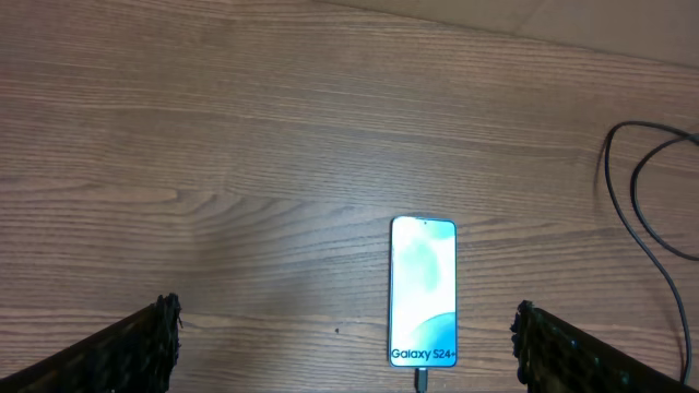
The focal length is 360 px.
Question: For the next grasp on the phone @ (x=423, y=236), shift left or shift right?
A: left
B: right
Answer: B

Question: Would the gripper still be short of the phone after advancing 20 cm in the direction it points?
A: Yes
B: No
Answer: A

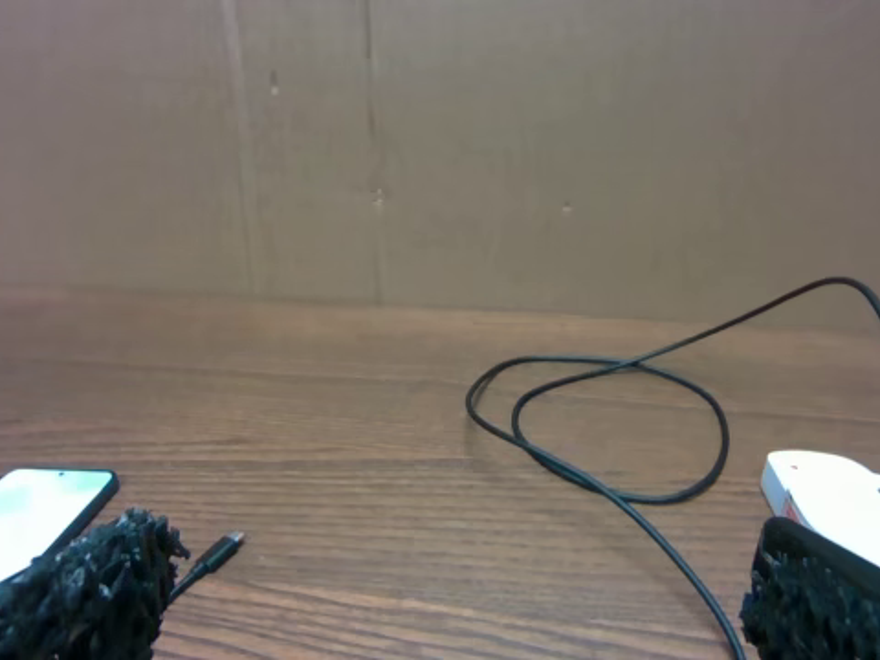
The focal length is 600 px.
Question: For the next grasp on the phone, shift left or shift right?
A: right
B: left
Answer: B

Question: Would the gripper still be short of the phone after advancing 29 cm in the direction it points?
A: No
B: Yes
Answer: A

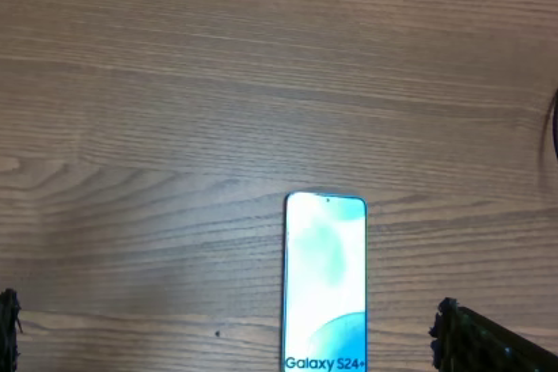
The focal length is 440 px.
Question: For the next grasp on the phone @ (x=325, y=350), shift left or shift right?
A: left
B: right
Answer: B

Question: Would the gripper still be short of the phone after advancing 30 cm in the direction it points?
A: Yes
B: No
Answer: B

